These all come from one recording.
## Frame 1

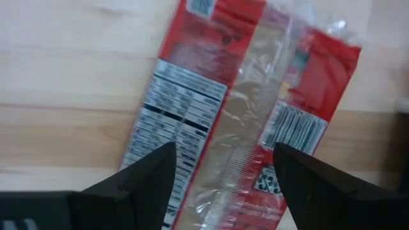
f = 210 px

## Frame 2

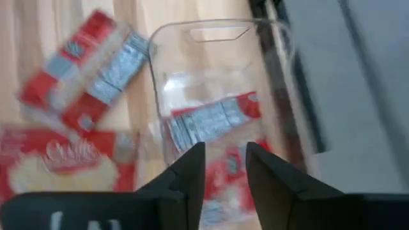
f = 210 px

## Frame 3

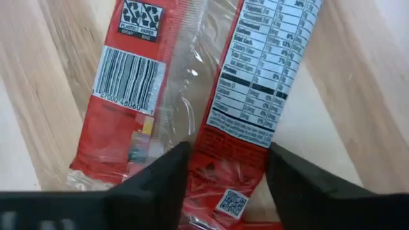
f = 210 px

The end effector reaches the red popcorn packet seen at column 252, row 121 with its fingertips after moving 1.0 centimetres right, 2.2 centimetres up and 1.3 centimetres back.
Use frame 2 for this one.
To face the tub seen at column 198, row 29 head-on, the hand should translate 2.1 centimetres left and 7.0 centimetres up.
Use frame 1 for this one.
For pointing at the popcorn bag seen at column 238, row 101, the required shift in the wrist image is up.
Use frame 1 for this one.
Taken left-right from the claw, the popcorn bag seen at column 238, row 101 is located 0.7 centimetres right.
